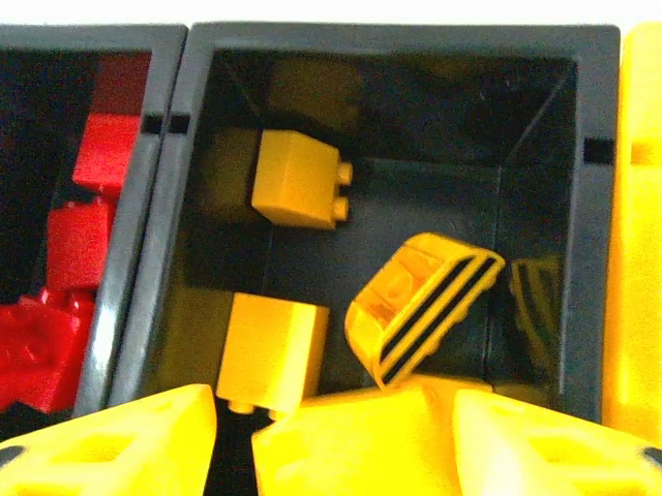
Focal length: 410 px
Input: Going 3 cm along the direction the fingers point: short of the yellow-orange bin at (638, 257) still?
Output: no
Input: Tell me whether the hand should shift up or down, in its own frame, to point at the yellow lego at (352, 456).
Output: down
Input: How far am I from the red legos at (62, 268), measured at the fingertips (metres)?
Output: 0.155 m
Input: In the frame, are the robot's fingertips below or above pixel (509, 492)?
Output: above
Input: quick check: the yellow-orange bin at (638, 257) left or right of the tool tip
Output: right
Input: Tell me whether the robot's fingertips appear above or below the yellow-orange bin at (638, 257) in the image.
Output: below
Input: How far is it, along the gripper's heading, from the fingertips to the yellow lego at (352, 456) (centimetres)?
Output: 1.8 cm
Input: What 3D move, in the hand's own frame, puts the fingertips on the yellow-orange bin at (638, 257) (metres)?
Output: 0.069 m to the right / 0.032 m up / 0.013 m forward
